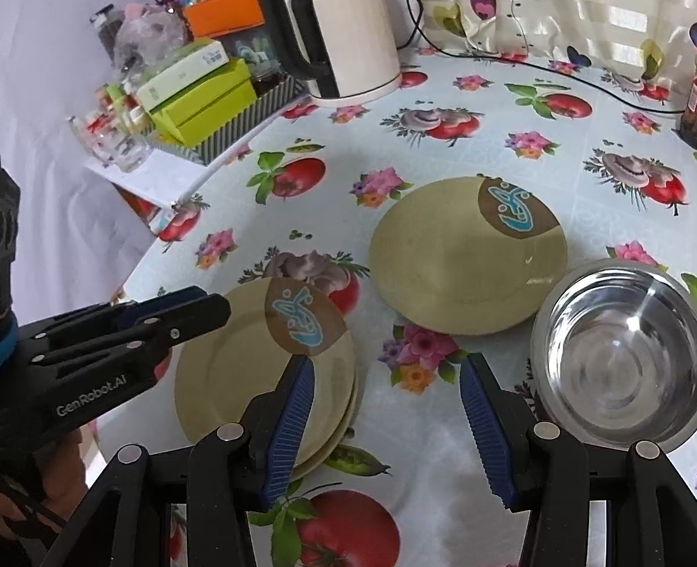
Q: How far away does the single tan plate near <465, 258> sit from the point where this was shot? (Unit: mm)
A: The distance from the camera to the single tan plate near <465, 258> is 257mm.
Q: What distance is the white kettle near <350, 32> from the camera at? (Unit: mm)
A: The camera is separated from the white kettle near <350, 32> by 373mm.
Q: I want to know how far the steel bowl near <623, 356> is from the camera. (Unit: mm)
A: The distance between the camera and the steel bowl near <623, 356> comes out to 182mm.
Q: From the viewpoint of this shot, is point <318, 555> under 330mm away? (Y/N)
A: Y.
